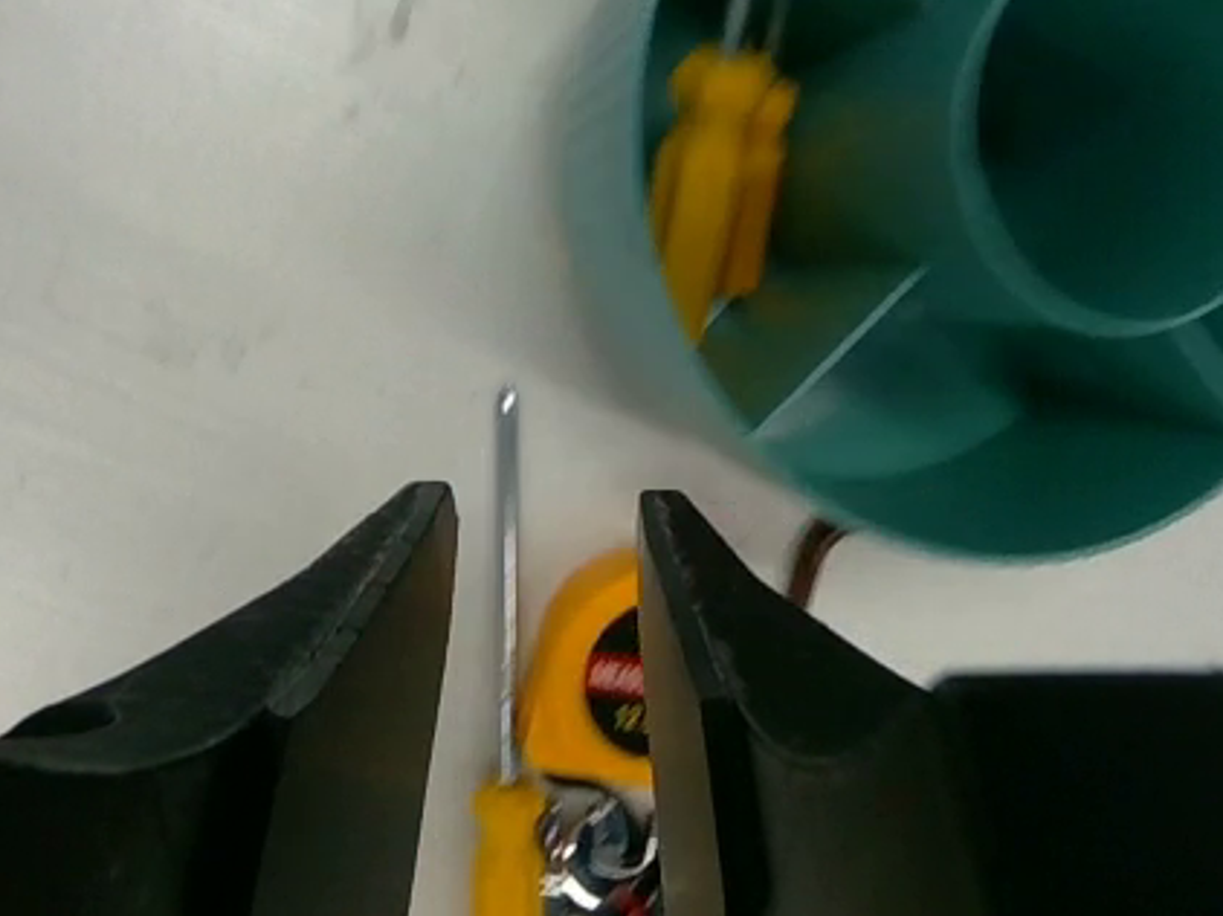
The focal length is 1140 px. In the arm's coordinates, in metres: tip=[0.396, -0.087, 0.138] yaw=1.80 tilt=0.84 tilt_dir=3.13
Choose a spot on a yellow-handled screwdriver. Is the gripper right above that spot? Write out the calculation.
Yellow-handled screwdriver: at (505, 879)
Spot straight below the gripper: (427, 415)
Error right in the picture ≈ 0.016 m
Error up in the picture ≈ -0.111 m
Picture right, in the arm's axes = (cos(yaw), sin(yaw)) = (cos(1.80), sin(1.80)) = (-0.227, 0.974)
Picture up, in the arm's axes = (-sin(yaw), cos(yaw)) = (-0.974, -0.227)
Move = error right · picture right + error up · picture up = 0.016 · (-0.227, 0.974) + (-0.111) · (-0.974, -0.227) = (0.104, 0.041) m
Target = tip + move = (0.396, -0.087) + (0.104, 0.041) = (0.500, -0.046) m
Length of the move = √(0.104² + 0.041²) = 0.112 m
Lined up (within 0.02 m)? 0.112 ≥ 0.02, so no
